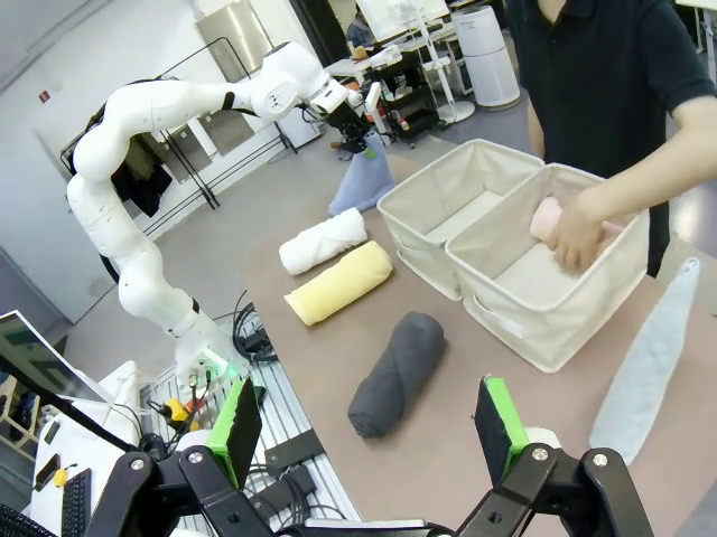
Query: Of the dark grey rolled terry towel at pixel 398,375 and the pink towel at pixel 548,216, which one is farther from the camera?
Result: The more distant is the pink towel.
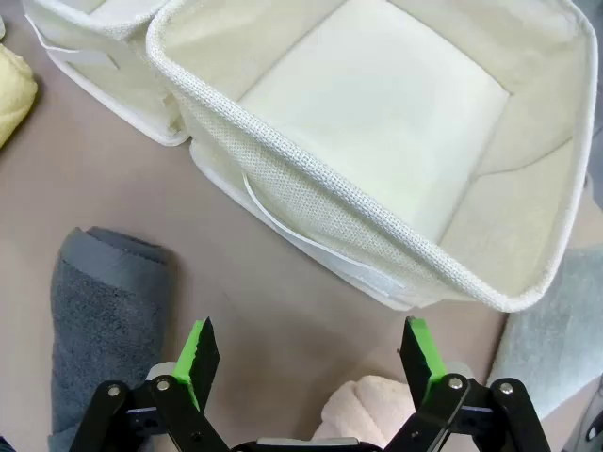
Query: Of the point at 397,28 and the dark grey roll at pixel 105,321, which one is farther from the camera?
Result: The more distant is the point at 397,28.
